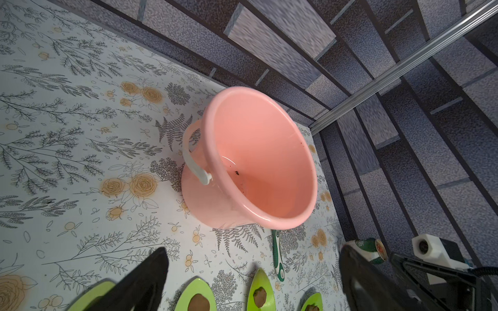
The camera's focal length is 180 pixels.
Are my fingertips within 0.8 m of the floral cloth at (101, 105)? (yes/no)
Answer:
yes
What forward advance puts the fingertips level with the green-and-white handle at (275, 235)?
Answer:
229 mm
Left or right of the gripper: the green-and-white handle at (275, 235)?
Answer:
right
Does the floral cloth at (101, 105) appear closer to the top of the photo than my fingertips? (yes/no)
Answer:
yes
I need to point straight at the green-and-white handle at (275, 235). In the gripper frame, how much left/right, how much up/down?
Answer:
right 58 mm, down 264 mm
